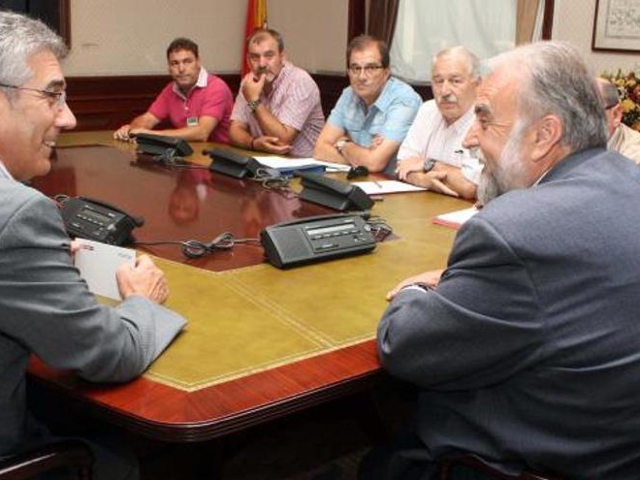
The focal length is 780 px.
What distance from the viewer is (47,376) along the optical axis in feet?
4.56

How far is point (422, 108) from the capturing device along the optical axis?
3.60 metres

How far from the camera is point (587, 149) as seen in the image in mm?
1453

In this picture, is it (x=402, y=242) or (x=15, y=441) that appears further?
(x=402, y=242)

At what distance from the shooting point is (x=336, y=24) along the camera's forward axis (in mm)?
6160

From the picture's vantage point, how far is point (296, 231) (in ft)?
6.70

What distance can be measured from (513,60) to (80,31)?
5031mm

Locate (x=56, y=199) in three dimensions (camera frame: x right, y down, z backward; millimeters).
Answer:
(-911, -141, -2681)

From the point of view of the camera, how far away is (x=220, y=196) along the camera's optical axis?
282 cm

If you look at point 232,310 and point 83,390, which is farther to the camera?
point 232,310

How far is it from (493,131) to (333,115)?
8.53 ft

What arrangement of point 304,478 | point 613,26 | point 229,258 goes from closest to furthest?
1. point 229,258
2. point 304,478
3. point 613,26

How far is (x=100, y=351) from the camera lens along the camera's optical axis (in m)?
1.29

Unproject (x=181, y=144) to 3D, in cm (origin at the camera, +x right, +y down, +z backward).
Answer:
(-65, -45, -364)

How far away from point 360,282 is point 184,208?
37.3 inches

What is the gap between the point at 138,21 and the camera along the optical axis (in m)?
6.13

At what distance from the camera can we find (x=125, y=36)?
609 centimetres

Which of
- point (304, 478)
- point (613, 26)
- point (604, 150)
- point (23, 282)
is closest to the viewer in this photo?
point (23, 282)

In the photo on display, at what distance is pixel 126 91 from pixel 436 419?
520 centimetres

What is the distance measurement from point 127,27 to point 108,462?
201 inches

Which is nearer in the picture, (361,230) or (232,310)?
(232,310)

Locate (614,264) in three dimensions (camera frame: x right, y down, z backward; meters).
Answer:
(0.47, 0.04, -1.27)

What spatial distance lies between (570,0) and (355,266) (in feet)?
10.7
